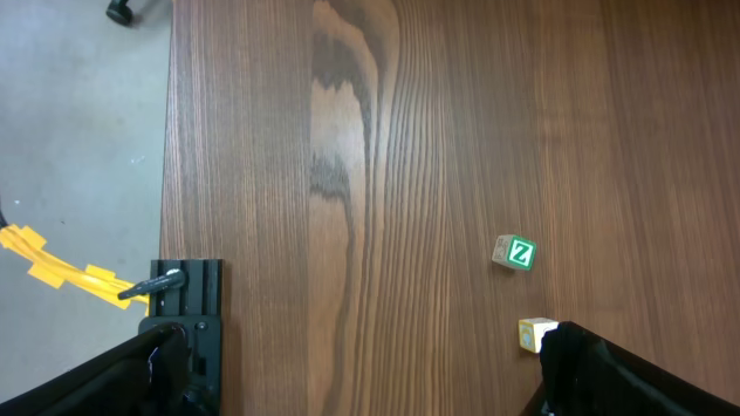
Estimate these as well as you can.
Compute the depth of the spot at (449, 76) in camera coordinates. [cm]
The depth is 44.3 centimeters.
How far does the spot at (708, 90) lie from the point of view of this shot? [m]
It's 0.510 meters away.
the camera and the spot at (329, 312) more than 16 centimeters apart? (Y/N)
Y
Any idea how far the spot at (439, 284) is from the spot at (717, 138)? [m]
Around 0.437 meters, point to point.
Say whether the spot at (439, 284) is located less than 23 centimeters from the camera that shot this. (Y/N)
N
